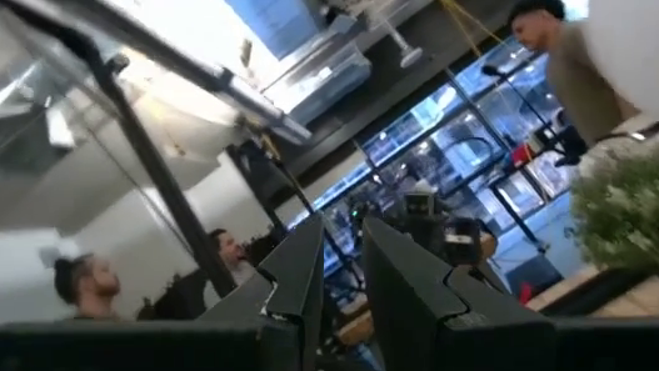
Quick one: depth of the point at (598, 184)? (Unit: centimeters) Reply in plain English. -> The camera is separated from the point at (598, 184) by 53cm.
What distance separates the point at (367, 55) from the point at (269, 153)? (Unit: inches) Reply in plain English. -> Straight-line distance, the point at (367, 55) to the point at (269, 153): 64in.
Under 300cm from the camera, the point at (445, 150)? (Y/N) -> N
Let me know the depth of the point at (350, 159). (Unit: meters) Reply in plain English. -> Seen from the camera, the point at (350, 159) lies at a depth of 4.62m.
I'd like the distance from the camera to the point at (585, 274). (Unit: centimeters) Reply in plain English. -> The point at (585, 274) is at a depth of 79cm.
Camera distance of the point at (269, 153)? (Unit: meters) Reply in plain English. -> Measured from the camera, the point at (269, 153) is 4.09m away.
